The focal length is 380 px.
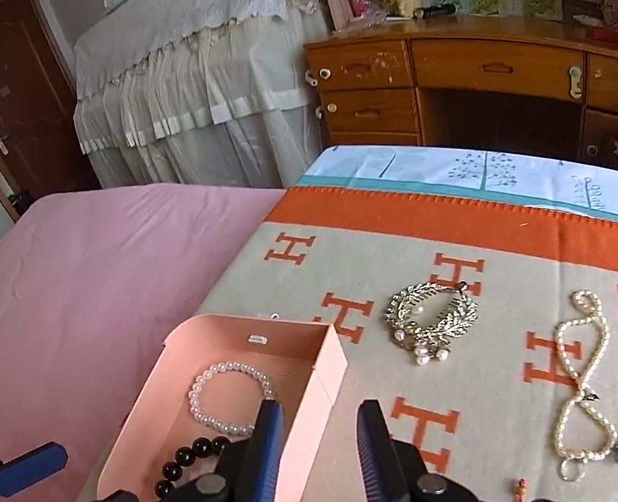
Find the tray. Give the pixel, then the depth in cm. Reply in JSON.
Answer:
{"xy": [324, 381], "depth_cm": 23.5}

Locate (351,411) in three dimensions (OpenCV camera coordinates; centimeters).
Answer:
(2.9, 10.9, 24.3)

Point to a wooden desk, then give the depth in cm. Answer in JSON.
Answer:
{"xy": [499, 63], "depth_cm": 85.2}

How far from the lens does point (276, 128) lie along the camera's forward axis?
4.196 ft

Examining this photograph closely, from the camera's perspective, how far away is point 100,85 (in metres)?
1.67

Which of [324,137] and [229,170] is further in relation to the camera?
[229,170]

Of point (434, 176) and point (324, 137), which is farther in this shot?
point (324, 137)

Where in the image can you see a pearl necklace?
(577,381)

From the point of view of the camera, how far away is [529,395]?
8.30 inches

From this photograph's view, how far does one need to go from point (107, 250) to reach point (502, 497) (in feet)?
2.93

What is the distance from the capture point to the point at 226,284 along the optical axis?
1.267 ft

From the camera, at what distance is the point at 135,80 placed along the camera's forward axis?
58.25 inches

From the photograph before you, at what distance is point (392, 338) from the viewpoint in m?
0.28

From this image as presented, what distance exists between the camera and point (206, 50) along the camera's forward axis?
4.014 ft

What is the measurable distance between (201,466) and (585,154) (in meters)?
1.15

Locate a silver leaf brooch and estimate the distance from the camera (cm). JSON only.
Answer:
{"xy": [433, 319], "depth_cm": 28.3}

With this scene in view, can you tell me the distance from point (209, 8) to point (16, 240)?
1.17 metres

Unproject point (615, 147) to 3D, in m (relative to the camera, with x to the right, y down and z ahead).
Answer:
(0.818, -0.325, 0.766)

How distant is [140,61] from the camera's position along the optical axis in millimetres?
1444

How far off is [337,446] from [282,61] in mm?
1256

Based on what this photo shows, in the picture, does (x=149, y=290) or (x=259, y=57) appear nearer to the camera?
(x=149, y=290)
